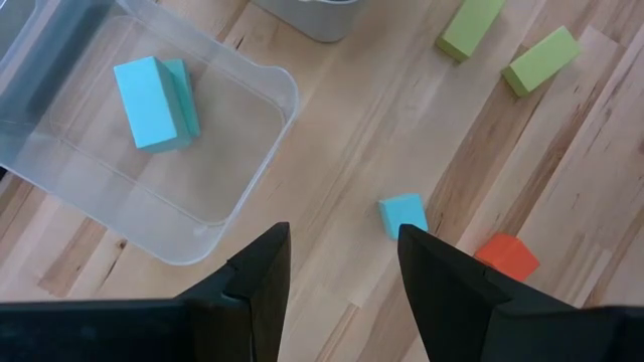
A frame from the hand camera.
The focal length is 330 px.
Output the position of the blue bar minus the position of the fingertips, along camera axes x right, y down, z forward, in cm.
(-12.6, -7.6, 11.2)
